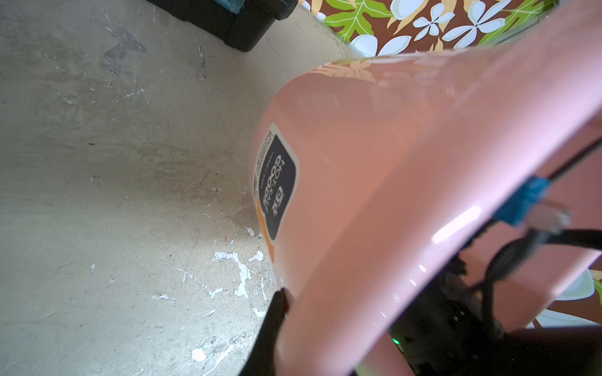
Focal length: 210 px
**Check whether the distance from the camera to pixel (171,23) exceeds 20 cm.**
Yes.

